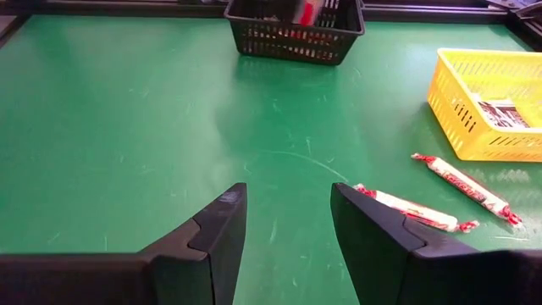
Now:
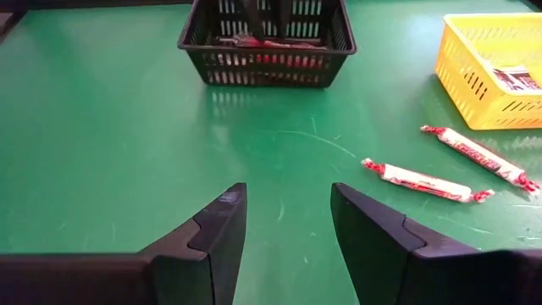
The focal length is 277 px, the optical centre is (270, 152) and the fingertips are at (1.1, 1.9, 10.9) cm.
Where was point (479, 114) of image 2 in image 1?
[468, 146]
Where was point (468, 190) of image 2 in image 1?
[455, 220]
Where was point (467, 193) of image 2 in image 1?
[453, 223]
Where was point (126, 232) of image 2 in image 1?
[116, 241]
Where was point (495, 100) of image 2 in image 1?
[483, 134]
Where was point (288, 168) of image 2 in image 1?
[282, 188]
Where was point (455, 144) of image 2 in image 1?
[444, 173]
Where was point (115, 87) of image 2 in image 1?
[116, 94]
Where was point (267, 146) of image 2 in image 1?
[263, 167]
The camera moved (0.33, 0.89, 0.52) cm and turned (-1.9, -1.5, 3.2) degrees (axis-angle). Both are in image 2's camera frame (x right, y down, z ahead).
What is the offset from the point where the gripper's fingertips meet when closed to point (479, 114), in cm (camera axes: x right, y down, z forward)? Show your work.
In image 1: (468, 146)
Lens distortion: small
Corrected for the turn = (468, 146) rotated by (1.9, 1.5, -3.2) degrees = (479, 125)
Disparity in y = 125 - 114 = 11 px
Pixels from centre = 125 - 152 = -27 px
Depth = (focal length * move down - pixels from centre * move ahead) / disparity = (277 * 0.89 - (-27) * 0.52) / 11 = (246.53 - (-14.04)) / 11 = 260.57 / 11 = 23.7 cm
Right of the camera ~ 18.2 cm
Down from the camera ~ -3.3 cm
Offset = (right, down, depth) - fingertips = (18.2, -3.3, 23.7) - (1.1, 1.9, 10.9) = (17.1, -5.2, 12.8) cm
Between the fingers? no
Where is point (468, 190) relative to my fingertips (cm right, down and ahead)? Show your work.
In image 1: (455, 220)
Lens distortion: small
Corrected for the turn = (455, 220) rotated by (1.9, 1.5, -3.2) degrees = (468, 201)
Disparity in y = 201 - 190 = 11 px
Pixels from centre = 201 - 152 = 49 px
Depth = (focal length * move down - pixels from centre * move ahead) / disparity = (277 * 0.89 - 49 * 0.52) / 11 = (246.53 - 25.48) / 11 = 221.05 / 11 = 20.1 cm
Right of the camera ~ 14.6 cm
Down from the camera ~ 2.8 cm
Offset = (right, down, depth) - fingertips = (14.6, 2.8, 20.1) - (1.1, 1.9, 10.9) = (13.5, 0.9, 9.2) cm
Between the fingers? no
